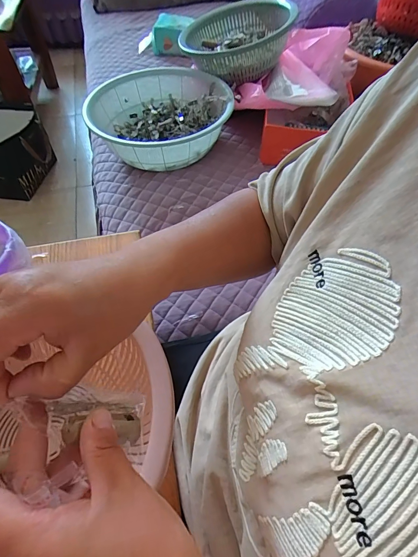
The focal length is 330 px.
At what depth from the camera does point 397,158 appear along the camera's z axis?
8.13 inches

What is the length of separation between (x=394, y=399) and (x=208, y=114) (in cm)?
76.3

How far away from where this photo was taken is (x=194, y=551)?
16.7 cm

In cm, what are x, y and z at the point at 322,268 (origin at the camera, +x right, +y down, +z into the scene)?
(8.0, -0.7, 23.6)

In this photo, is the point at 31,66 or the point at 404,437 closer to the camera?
the point at 404,437

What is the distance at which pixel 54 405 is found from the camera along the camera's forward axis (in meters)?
0.208

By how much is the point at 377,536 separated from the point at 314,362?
0.088 metres

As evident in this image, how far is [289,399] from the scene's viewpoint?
0.713 ft

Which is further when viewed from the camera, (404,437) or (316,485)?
(316,485)

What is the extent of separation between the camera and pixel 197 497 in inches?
12.68

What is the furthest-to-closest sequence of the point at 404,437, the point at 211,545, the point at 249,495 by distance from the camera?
the point at 211,545 > the point at 249,495 > the point at 404,437

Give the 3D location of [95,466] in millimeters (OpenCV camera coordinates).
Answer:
(-62, 103, 183)

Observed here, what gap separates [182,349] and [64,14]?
2.148 m

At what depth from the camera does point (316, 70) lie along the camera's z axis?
0.790m

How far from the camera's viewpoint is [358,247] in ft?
0.705

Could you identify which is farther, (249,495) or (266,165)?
(266,165)

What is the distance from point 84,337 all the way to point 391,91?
250 mm

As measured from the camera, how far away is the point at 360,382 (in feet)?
0.604

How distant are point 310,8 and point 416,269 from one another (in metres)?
1.347

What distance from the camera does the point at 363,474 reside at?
0.552 feet

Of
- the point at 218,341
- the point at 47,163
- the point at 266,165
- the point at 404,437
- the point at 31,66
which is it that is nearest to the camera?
the point at 404,437

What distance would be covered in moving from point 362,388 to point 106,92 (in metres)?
0.859

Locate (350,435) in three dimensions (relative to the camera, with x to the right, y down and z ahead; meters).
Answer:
(0.075, 0.084, 0.179)
